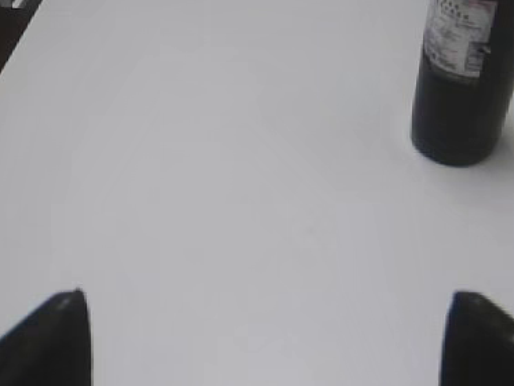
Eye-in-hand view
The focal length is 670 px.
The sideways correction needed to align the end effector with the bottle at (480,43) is 4.9 inches to the right.
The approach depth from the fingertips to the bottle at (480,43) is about 11.0 inches.
